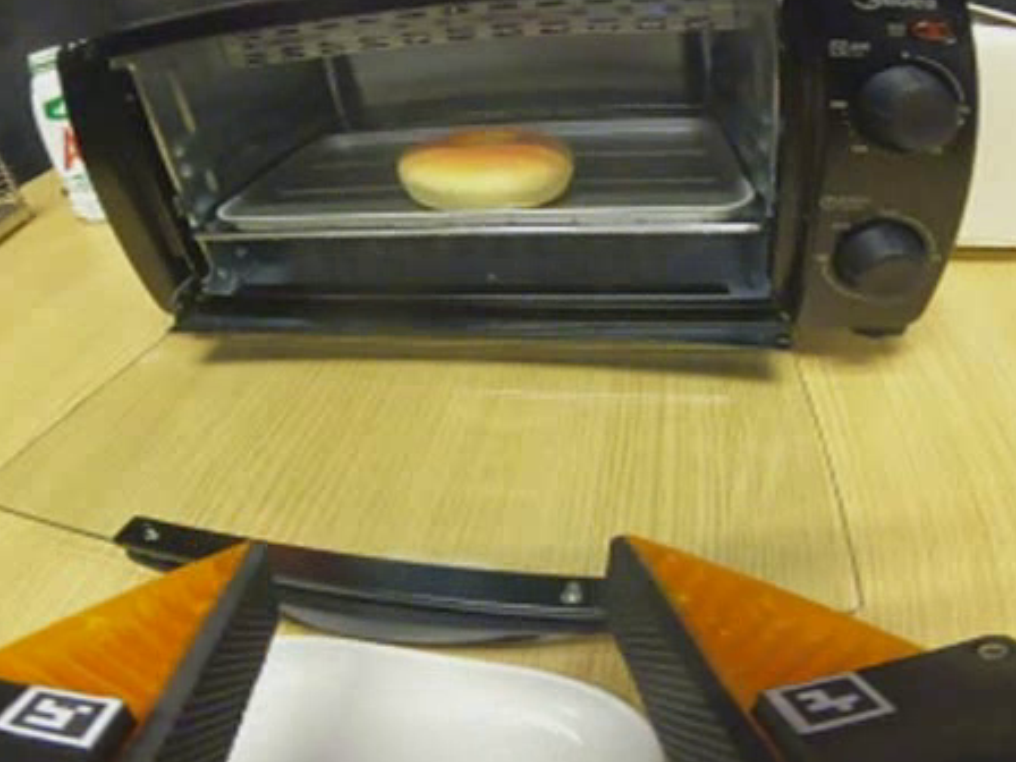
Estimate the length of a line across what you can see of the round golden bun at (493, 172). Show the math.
Actual span ≈ 7.6 cm
Opposite edges: (398, 172), (572, 172)
Span in the image = 572 - 398 = 174 px
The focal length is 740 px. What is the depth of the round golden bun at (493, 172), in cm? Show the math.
Distance = focal length · actual span / span in the image = 740 · 7.6 / 174 = 32.3 cm
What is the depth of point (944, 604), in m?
0.171
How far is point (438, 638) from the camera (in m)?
0.180
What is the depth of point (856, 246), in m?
0.244
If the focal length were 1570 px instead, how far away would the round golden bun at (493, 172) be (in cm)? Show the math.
Distance = focal length · actual span / span in the image = 1570 · 7.6 / 174 = 68.6 cm
